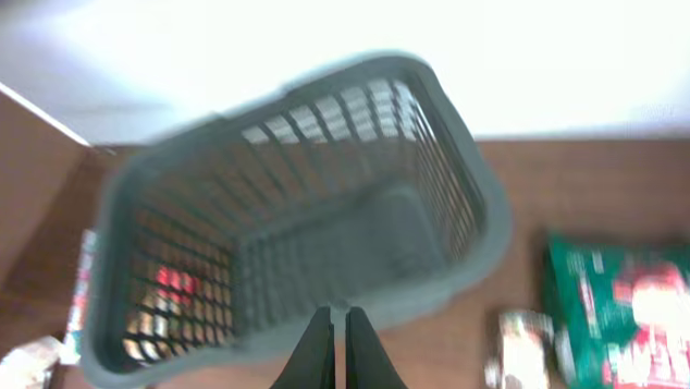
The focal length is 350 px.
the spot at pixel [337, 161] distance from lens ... 0.63 m
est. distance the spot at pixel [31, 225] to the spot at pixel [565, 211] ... 1.19 m
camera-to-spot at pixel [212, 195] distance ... 0.58 m
